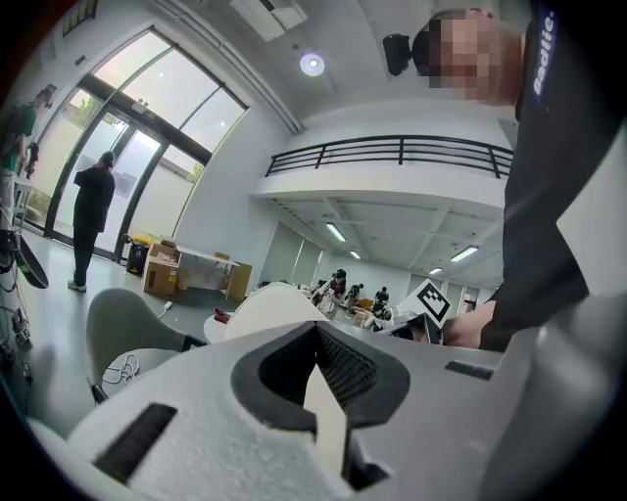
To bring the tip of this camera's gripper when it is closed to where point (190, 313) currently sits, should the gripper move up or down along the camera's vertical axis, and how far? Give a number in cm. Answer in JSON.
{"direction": "down", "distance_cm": 79.4}

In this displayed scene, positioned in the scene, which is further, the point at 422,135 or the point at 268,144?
the point at 268,144

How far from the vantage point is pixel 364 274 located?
6.273 metres

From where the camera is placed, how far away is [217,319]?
2.239ft

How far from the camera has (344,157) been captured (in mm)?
2472

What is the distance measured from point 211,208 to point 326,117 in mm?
3632

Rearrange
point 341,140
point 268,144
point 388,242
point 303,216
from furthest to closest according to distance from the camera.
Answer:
point 303,216 > point 388,242 > point 268,144 > point 341,140

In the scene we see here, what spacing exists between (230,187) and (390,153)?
3.196 m

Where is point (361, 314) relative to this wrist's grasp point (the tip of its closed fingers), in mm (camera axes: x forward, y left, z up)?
(4438, -1527, -2072)

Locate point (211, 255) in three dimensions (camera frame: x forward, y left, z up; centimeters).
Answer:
(267.3, 211.2, -11.1)

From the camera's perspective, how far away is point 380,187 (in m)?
1.786

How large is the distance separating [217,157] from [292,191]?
71.45 inches

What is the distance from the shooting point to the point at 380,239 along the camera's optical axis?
13.372ft

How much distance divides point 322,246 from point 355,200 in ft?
12.959

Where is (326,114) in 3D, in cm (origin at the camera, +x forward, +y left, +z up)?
(305.7, -31.9, 354.5)

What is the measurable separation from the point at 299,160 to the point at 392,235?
9.507ft

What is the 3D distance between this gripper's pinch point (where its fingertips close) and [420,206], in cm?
272.9

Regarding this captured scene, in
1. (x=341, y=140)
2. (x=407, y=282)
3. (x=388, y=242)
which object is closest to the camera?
(x=341, y=140)

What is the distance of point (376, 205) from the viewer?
2578mm

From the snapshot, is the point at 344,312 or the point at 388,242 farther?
the point at 344,312

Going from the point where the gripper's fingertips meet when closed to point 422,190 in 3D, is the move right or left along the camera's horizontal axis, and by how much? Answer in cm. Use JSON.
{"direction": "right", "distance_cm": 132.3}

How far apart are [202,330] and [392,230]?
3978mm

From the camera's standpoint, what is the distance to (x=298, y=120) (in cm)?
346.0

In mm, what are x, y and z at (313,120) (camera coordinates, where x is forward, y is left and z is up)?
(3311, 40, 3583)

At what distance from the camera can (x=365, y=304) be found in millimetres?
6007

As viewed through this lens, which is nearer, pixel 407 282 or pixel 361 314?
pixel 361 314

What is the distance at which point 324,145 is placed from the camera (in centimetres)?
272.9
